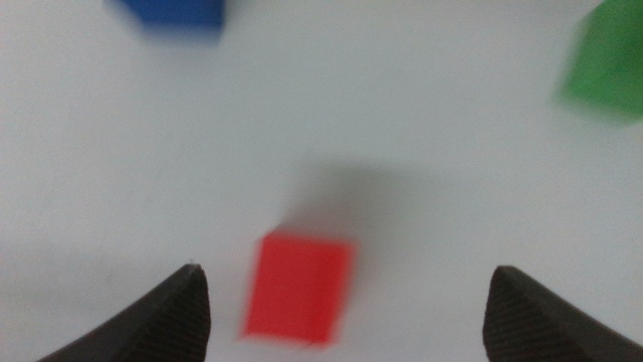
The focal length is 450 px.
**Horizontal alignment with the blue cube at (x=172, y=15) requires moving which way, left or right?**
left

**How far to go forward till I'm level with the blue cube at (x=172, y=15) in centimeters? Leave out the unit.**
17.9

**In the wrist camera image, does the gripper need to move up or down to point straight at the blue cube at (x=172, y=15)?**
up

